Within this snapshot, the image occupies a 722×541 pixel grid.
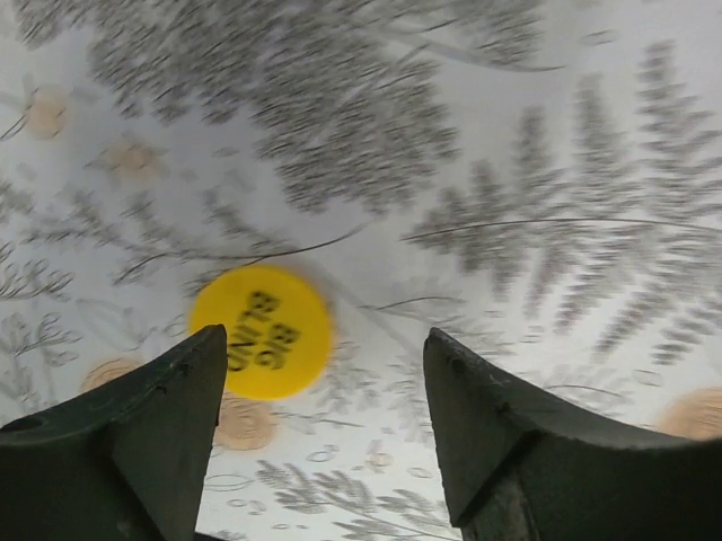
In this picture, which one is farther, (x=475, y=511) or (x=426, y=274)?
(x=426, y=274)

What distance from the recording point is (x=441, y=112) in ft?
0.481

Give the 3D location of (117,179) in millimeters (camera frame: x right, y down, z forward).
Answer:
(-78, -29, 150)

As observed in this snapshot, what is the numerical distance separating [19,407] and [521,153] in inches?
8.00

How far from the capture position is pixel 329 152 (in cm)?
15.0

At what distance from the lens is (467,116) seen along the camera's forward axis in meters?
0.147

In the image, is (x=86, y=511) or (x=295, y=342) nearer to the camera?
(x=86, y=511)

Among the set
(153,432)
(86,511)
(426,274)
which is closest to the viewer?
(86,511)

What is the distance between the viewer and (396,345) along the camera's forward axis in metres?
0.172

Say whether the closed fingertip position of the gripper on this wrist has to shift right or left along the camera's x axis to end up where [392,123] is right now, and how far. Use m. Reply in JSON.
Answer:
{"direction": "right", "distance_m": 0.022}

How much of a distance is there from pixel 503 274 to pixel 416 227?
0.034 m

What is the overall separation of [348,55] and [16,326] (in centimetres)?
14.9

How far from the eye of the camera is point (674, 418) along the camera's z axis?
7.28 inches

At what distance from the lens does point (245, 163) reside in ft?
0.492

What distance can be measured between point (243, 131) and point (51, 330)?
0.102 metres

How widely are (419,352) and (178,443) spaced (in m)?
0.096

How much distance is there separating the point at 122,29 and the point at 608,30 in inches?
5.47

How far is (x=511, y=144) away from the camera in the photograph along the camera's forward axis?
0.494 feet

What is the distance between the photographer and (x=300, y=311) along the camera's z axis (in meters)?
0.163

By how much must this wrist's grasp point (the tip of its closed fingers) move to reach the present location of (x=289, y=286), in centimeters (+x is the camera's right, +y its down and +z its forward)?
(-1.2, -1.5, 1.2)

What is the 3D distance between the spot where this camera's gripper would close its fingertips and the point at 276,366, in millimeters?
29

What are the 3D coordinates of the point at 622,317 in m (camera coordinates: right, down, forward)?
(0.089, 0.016, 0.171)

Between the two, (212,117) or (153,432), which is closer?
(153,432)

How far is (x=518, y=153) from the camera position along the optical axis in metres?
0.151

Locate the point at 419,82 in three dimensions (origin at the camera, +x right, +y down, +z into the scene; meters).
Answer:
(0.017, -0.055, 0.144)

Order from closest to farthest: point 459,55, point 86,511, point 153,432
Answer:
point 86,511 < point 153,432 < point 459,55

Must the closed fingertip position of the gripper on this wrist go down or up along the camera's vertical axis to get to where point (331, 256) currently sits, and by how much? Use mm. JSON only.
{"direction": "up", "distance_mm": 25}
